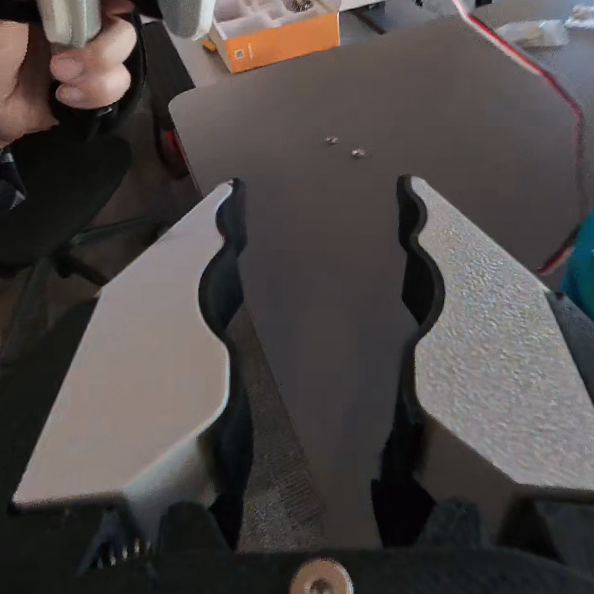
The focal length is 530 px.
Input: Tell me the distance from the viewpoint to the point at (20, 504).
Output: The distance from the camera to the point at (20, 504) comes out to 0.07 metres.
Input: Which is closer to the camera if you compare the point at (367, 209) and the point at (32, 472)?
Output: Of the point at (367, 209) and the point at (32, 472), the camera is closer to the point at (32, 472).
Input: Which is closer to where the photo was taken from, the point at (290, 172) or the point at (324, 11)?
Output: Of the point at (290, 172) and the point at (324, 11), the camera is closer to the point at (290, 172).
Input: Kindly provide the distance between the point at (32, 472) and the point at (367, 209).
Output: Measured in 3D, the distance from the point at (32, 472) to the point at (367, 209) is 0.28 metres.
Input: Say how far the point at (377, 112) is from the point at (20, 504).
Output: Straight-line distance, the point at (377, 112) to the point at (20, 504): 0.39 metres.
Input: If I'm looking through this camera, how far away is the point at (213, 291)?
Output: The point at (213, 291) appears at a camera distance of 0.10 metres.
